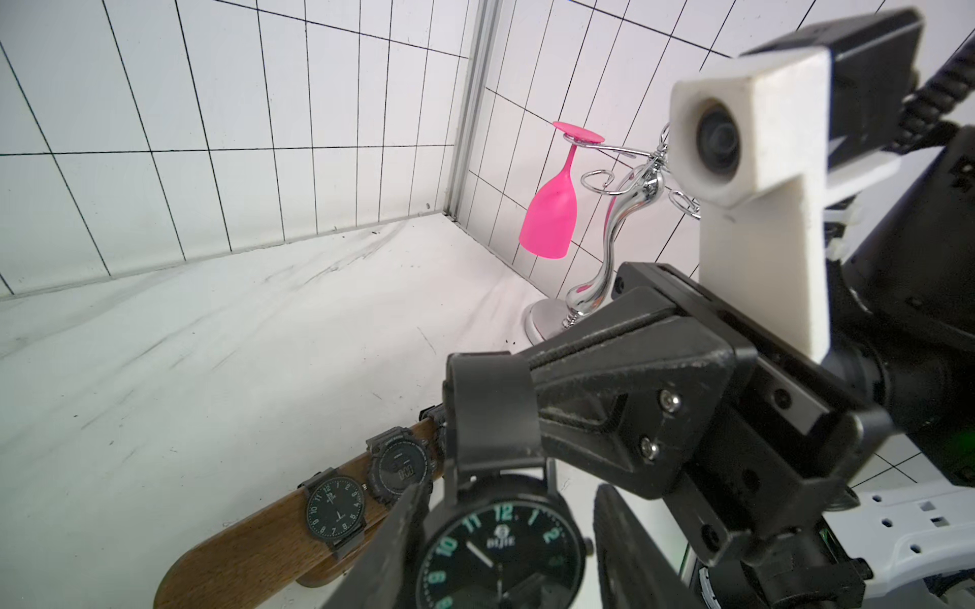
[INFO] the round-faced watch at x=336, y=509 side relative to gripper (left/right): left
[INFO] the stand at x=253, y=553 in-plane fingertip correction: 15.8 cm to the left, then 14.2 cm down
[INFO] up-down alignment to the round-faced watch at x=336, y=509, tool frame: 14.4 cm down
[INFO] the round-faced watch at x=336, y=509 forward distance from tips along the gripper's axis: 9.3 cm
[INFO] the stand at x=253, y=553 depth value: 21.7 cm
